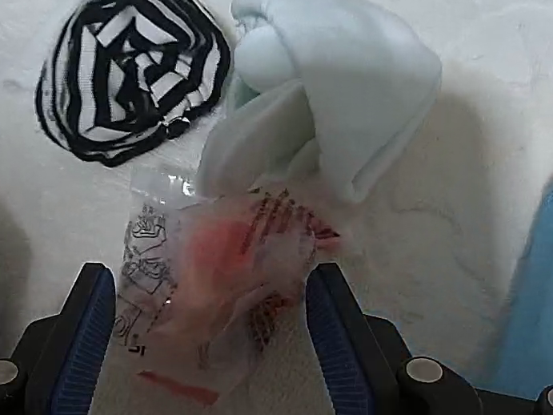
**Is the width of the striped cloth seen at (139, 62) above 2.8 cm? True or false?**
true

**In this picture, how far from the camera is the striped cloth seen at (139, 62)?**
I'd estimate 15.7 cm.

